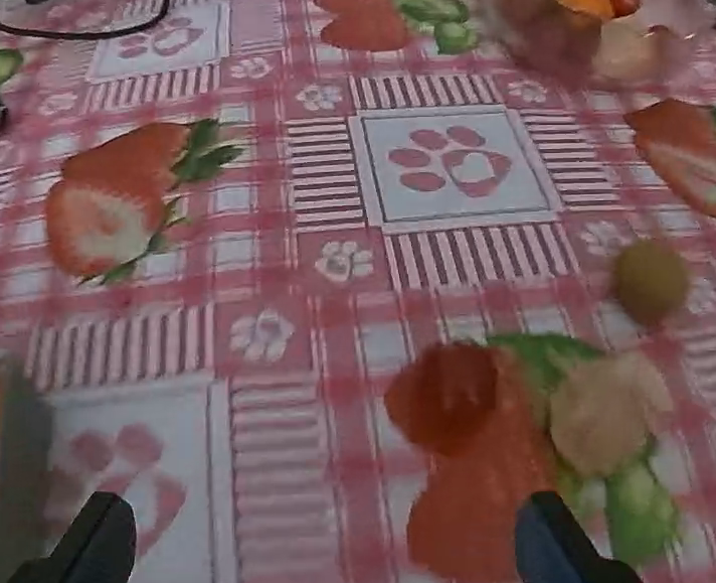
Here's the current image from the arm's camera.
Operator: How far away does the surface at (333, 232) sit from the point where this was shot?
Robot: about 21.9 centimeters
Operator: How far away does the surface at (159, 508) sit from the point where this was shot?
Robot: about 15.8 centimeters
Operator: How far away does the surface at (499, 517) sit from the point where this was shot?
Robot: about 15.9 centimeters
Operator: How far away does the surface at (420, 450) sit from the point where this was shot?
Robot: about 17.0 centimeters
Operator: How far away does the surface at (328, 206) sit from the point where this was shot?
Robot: about 22.6 centimeters
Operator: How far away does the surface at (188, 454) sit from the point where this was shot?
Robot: about 16.8 centimeters
